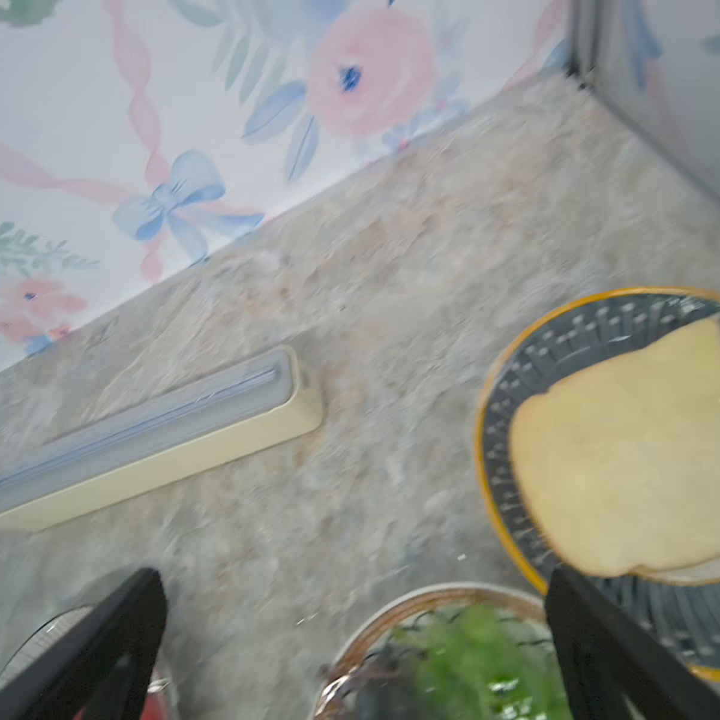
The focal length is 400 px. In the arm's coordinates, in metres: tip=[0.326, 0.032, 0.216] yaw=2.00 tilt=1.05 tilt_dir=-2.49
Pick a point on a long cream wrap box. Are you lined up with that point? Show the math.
Long cream wrap box: at (149, 436)
Spot straight below the gripper: (470, 609)
Gap right in the image ~ -0.254 m
Gap up in the image ~ 0.121 m
Image right, in the arm's axes = (cos(yaw), sin(yaw)) = (cos(2.00), sin(2.00)) = (-0.416, 0.909)
Image up, in the arm's axes = (-sin(yaw), cos(yaw)) = (-0.909, -0.416)
Move = gap right * image right + gap up * image up = -0.254 * (-0.416, 0.909) + 0.121 * (-0.909, -0.416) = (-0.004, -0.281) m
Goal = tip + move = (0.326, 0.032) + (-0.004, -0.281) = (0.322, -0.249) m
Distance to move = sqrt((-0.004)**2 + (-0.281)**2) = 0.281 m
Lined up (within 0.02 m)? 0.281 >= 0.02, so no
